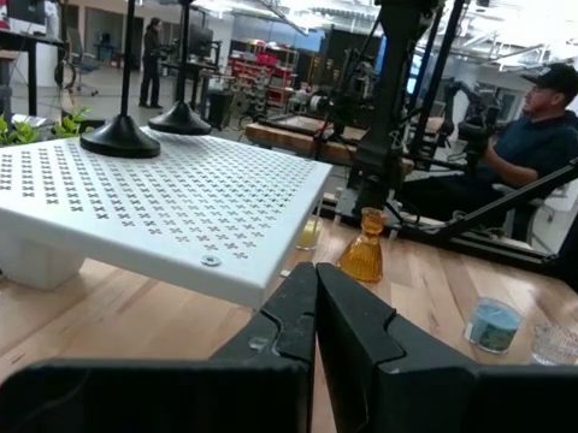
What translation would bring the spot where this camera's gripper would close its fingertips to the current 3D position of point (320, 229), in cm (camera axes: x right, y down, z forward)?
(4.9, 0.3, 59.2)

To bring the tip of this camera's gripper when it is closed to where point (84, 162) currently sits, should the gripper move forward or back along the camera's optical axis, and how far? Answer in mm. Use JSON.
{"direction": "forward", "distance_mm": 177}

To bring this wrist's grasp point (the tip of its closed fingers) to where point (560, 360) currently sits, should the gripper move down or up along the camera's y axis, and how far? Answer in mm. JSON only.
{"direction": "down", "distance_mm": 98}

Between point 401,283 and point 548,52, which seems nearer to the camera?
point 401,283

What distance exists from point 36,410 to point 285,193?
0.291 metres

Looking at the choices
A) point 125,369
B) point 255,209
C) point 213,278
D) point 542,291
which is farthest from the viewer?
point 542,291

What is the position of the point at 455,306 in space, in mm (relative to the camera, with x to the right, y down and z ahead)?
(229, 124, 540)

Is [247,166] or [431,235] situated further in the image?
[431,235]

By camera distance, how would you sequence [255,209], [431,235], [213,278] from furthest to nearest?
[431,235], [255,209], [213,278]

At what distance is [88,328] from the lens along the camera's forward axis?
34.7 centimetres

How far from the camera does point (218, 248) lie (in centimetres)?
20.2

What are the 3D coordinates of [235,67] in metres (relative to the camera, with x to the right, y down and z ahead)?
(-0.516, -1.424, 3.726)

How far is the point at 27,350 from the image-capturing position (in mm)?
310

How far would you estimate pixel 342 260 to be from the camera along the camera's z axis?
22.90 inches

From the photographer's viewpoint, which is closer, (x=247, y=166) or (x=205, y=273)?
(x=205, y=273)

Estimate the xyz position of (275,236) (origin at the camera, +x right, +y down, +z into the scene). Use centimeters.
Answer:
(-0.9, 1.2, 23.5)

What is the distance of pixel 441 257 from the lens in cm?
70.1

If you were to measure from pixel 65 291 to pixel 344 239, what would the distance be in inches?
17.52

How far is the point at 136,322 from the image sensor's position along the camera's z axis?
36.9cm

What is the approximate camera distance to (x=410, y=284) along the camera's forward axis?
571 mm

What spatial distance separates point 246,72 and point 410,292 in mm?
3540

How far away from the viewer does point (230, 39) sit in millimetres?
3785

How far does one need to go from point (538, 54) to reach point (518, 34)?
0.246m

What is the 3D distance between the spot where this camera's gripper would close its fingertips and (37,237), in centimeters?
15.5

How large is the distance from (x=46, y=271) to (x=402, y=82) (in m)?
0.582

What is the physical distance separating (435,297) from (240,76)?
138.88 inches

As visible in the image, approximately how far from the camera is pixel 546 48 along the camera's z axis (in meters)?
3.310
